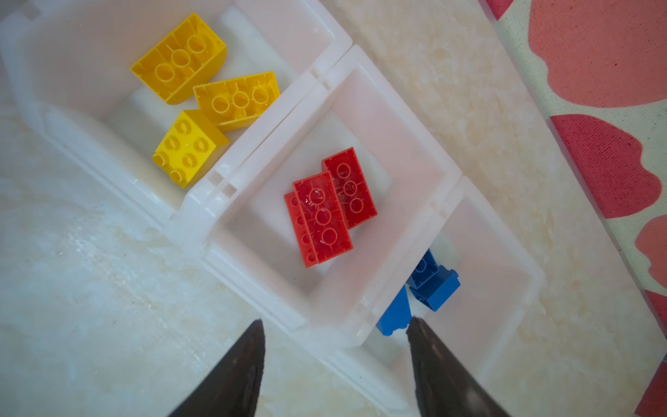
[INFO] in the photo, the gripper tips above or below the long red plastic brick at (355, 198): below
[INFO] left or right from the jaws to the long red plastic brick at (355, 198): right
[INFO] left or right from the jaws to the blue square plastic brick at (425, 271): right
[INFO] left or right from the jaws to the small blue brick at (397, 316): right
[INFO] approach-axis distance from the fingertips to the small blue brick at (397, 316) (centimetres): 8
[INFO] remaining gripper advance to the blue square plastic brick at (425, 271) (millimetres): 119
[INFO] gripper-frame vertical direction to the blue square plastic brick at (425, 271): down
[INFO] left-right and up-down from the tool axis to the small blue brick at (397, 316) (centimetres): 6 right and 10 down
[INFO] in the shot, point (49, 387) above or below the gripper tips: below
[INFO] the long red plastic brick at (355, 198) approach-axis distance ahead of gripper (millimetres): 131
